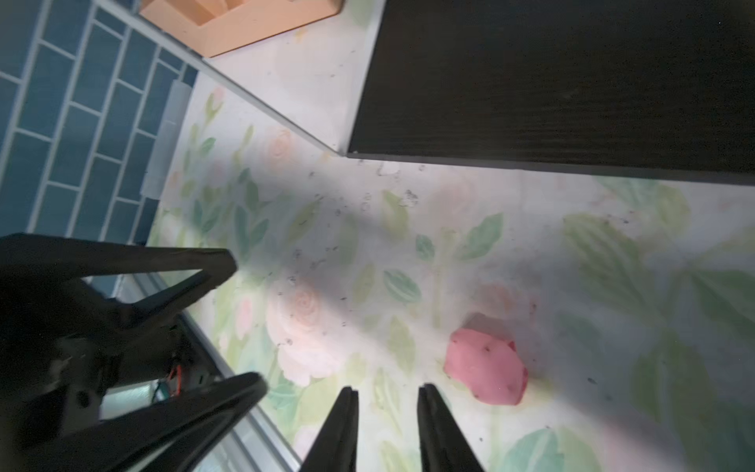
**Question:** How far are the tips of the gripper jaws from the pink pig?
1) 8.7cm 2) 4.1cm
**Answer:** 1

